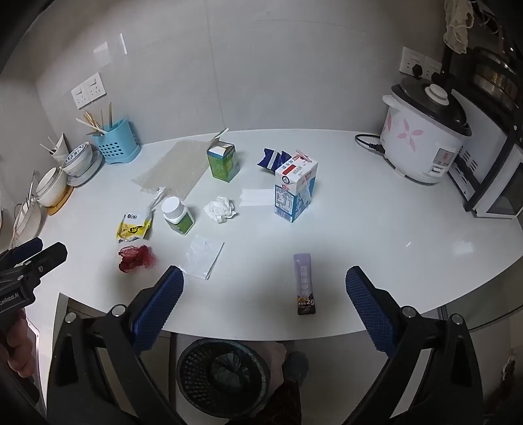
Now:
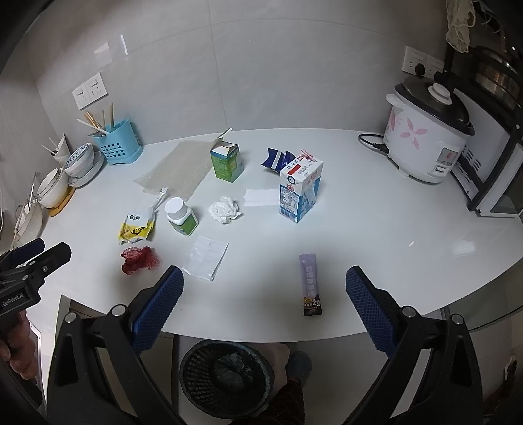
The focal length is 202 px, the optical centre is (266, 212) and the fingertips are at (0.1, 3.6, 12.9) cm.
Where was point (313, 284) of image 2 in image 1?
[307, 283]
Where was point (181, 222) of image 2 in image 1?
[177, 221]
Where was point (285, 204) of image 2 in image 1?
[280, 203]
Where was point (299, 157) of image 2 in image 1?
[294, 157]
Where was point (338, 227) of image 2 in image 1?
[333, 226]
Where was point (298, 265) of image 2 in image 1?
[293, 264]
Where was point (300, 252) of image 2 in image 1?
[295, 252]
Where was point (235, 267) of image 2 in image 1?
[232, 266]
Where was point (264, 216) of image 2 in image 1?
[260, 216]
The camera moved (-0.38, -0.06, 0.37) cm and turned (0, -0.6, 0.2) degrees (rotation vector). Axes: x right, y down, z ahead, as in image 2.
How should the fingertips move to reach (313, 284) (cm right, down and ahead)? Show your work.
Match in image 1: (307, 283)
Lens distortion: small
With the camera's turn undone = (307, 283) rotated by (0, 0.6, -0.2) degrees = (309, 283)
Parallax in x = 309 - 313 = -4 px, too small to triangulate
Depth by eye ≈ 29.7 cm
Right of the camera ≈ 7.4 cm
Down from the camera ≈ 11.2 cm
Offset = (right, down, depth) - fingertips = (7.4, 11.2, 29.7) - (0.1, 3.6, 12.9) = (7.3, 7.6, 16.8) cm
If I closed now, would that point be between the fingertips? no
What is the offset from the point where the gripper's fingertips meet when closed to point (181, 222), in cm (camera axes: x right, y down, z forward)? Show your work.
Match in image 1: (177, 221)
Lens distortion: small
With the camera's turn undone = (177, 221) rotated by (0, 0.6, -0.2) degrees = (180, 221)
Parallax in x = 180 - 181 = -1 px, too small to triangulate
Depth by eye ≈ 33.2 cm
Right of the camera ≈ -15.0 cm
Down from the camera ≈ 1.7 cm
Offset = (right, down, depth) - fingertips = (-15.0, 1.7, 33.2) - (0.1, 3.6, 12.9) = (-15.1, -1.9, 20.3) cm
If I closed now, would that point be between the fingertips? no
